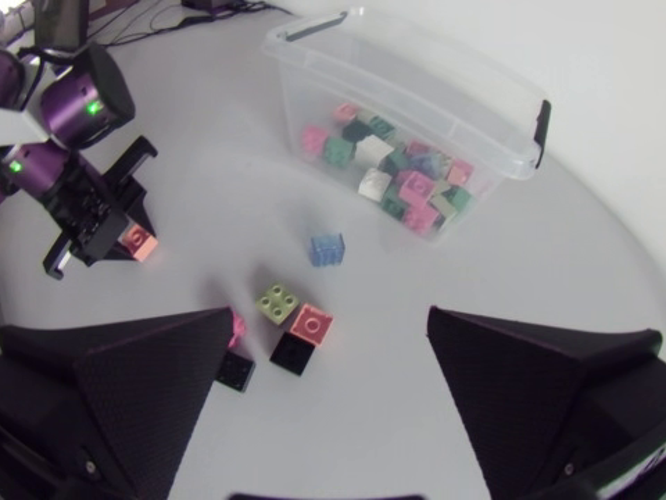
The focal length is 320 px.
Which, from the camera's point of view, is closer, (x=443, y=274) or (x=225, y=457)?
(x=225, y=457)

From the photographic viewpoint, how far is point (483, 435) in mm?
65

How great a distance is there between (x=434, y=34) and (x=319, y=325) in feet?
1.190

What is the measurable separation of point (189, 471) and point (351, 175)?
0.369 m

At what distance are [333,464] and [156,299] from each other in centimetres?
24.7

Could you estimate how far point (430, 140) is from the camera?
0.244m

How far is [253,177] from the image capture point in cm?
39.3

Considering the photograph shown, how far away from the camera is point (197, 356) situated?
0.260ft

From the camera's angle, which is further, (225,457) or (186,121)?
(186,121)

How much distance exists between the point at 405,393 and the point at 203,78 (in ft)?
2.004

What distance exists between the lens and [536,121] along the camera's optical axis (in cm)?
23.4

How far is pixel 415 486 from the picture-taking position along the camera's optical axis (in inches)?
9.21

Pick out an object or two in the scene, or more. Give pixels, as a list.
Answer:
- container (512,132)

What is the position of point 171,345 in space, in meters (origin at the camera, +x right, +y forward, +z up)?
(-0.038, 0.066, -0.023)

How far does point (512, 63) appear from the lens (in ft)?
1.456

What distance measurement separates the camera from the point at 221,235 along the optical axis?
0.347 metres

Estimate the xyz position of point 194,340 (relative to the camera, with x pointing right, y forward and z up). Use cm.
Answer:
(-3.7, 7.8, -2.5)

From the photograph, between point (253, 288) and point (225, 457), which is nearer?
point (225, 457)
